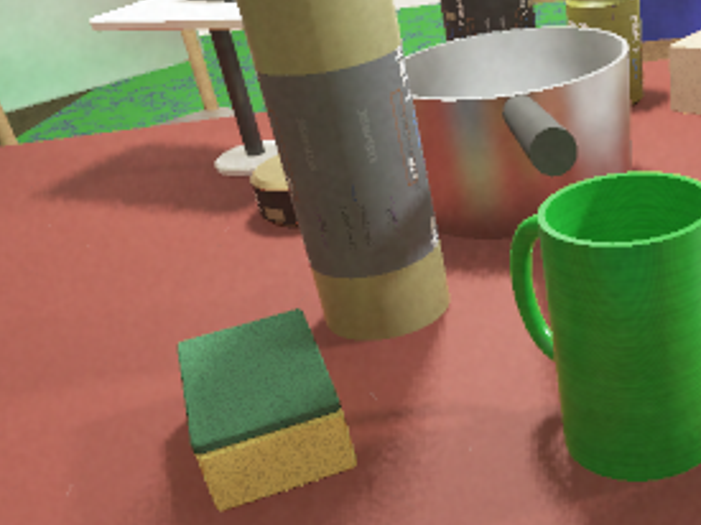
### what is the distance from camera to the surface at x=327, y=80 minus the distance to the mug at x=628, y=319
Roughly is fine. Reply in plain English.
The front-to-back separation from the mug at x=628, y=319 back to the surface at x=327, y=80 is 132 mm.

### distance from the mug at x=628, y=319 to the surface at x=613, y=409? Roughly is fine. Reply in plain English.
The actual distance between the mug at x=628, y=319 and the surface at x=613, y=409 is close to 43 mm.

### What's the difference between how far the surface at x=661, y=123 is and how far the surface at x=296, y=358 is from the camera? Roughly is fine. Reply in plain English.
The range offset of the surface at x=661, y=123 beyond the surface at x=296, y=358 is 305 mm.

### What's the length of the vector from the surface at x=447, y=126 to the surface at x=136, y=235? Roughly is fine. Reply in plain English.
The surface at x=136, y=235 lies at a distance from the surface at x=447, y=126 of about 282 mm.

### Quick one: depth of the surface at x=613, y=409? Roughly is fine. Reply in plain English.
The camera sees the surface at x=613, y=409 at a depth of 361 mm.

### what's the gap in depth from the surface at x=447, y=126 to the surface at x=115, y=14
Roughly is fine. Reply in plain English.
The front-to-back separation from the surface at x=447, y=126 back to the surface at x=115, y=14 is 240 mm.

### Looking at this photo, what's the depth of the surface at x=136, y=235? Roughly is fine. Reply in plain English.
The distance between the lens and the surface at x=136, y=235 is 760 mm.

